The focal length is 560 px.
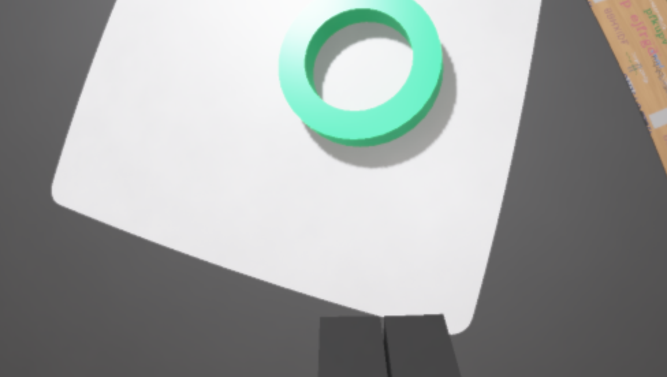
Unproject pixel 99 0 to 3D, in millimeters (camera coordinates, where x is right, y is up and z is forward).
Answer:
(-220, 171, 469)

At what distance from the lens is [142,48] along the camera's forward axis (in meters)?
0.45

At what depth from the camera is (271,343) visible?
38.3 cm

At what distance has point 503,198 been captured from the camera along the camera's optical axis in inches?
14.18

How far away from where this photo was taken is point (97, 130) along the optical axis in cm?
44.4

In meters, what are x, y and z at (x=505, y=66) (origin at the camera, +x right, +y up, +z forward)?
(0.120, 0.084, 0.372)

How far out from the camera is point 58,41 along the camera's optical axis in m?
0.47

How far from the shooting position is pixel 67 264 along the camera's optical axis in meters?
0.43

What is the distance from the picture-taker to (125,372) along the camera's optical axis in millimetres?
407

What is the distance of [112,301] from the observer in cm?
41.8

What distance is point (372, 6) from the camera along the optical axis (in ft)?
1.23

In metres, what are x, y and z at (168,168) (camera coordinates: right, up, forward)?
(-0.128, 0.014, 0.422)
